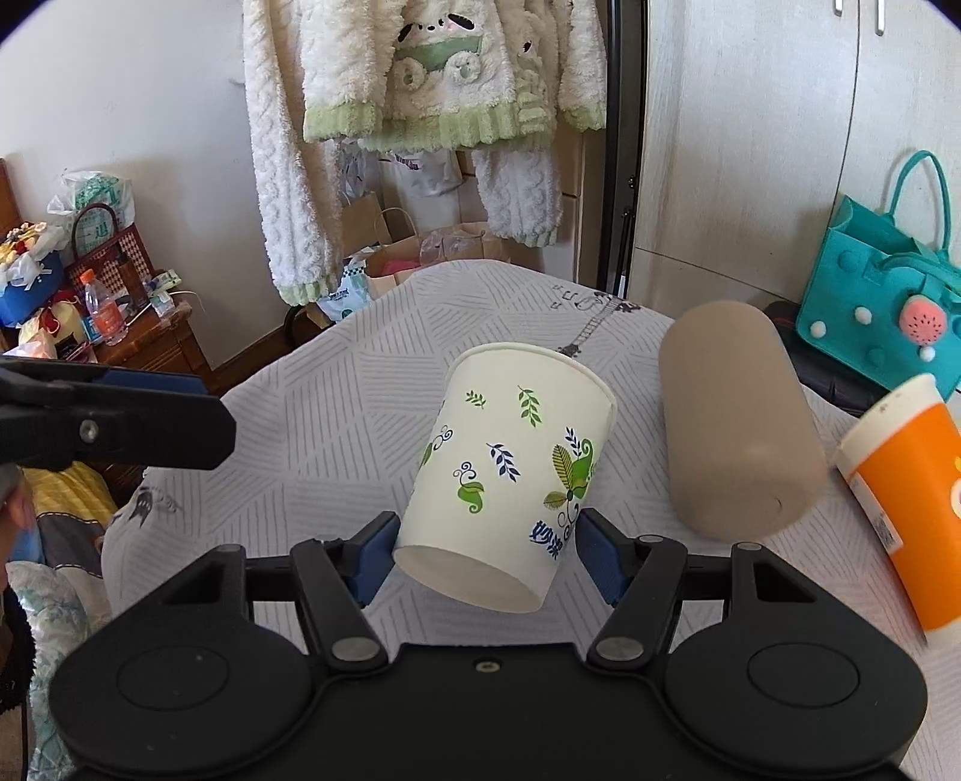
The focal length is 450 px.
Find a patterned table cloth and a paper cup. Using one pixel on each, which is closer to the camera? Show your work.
Patterned table cloth: at (335, 421), depth ≈ 26.0 cm
Paper cup: at (525, 421), depth ≈ 13.1 cm
Comparison: 13.1 < 26.0
Closer: paper cup
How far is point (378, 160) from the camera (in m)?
1.191
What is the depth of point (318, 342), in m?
0.284
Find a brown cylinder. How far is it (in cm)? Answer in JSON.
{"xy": [745, 454], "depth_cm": 15.3}
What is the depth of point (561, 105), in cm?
60.8
